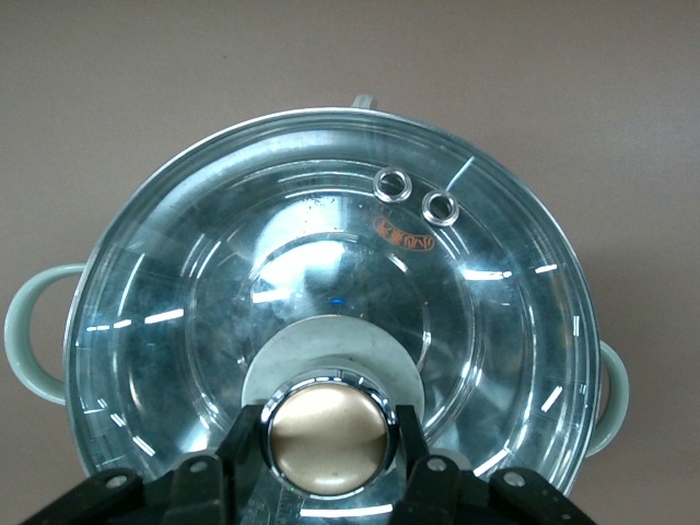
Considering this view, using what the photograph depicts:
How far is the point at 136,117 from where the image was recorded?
1.025 ft

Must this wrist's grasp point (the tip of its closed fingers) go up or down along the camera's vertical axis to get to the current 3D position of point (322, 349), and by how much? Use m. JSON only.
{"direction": "up", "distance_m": 0.033}

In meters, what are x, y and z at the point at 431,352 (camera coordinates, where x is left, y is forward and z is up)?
(-0.037, 0.202, -0.041)

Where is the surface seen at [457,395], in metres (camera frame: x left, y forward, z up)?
(-0.049, 0.200, -0.061)

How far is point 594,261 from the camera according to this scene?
336mm

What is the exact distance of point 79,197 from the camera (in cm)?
31.5

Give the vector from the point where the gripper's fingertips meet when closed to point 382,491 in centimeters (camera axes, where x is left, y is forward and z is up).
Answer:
(-2.3, 2.3, -3.8)

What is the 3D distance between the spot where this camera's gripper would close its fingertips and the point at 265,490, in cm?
5.1

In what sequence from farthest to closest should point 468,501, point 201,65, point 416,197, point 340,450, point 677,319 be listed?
point 677,319
point 201,65
point 416,197
point 340,450
point 468,501

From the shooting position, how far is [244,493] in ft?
0.44

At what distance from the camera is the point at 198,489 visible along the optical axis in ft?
0.34

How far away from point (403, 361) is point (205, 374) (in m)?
0.10

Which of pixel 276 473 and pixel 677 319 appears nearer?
pixel 276 473

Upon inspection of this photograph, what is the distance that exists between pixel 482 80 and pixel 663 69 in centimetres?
14.3

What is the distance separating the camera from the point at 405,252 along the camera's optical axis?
189 millimetres

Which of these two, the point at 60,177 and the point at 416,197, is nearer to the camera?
the point at 416,197

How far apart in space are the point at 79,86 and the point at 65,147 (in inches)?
1.78

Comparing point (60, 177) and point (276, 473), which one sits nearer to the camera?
point (276, 473)

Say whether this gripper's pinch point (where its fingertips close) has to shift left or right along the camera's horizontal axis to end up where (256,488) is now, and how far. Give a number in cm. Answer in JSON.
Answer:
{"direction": "left", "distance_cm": 3.2}

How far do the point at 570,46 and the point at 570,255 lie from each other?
9.32 inches

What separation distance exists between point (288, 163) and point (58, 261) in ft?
0.80

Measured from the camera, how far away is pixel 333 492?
0.420ft

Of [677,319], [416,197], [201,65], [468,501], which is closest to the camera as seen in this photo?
[468,501]

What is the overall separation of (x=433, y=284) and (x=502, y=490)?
4.10 inches

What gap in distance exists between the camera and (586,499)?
351mm

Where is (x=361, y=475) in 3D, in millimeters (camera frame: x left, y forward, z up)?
(-2, 127, -63)

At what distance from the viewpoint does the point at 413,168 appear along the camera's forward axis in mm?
175
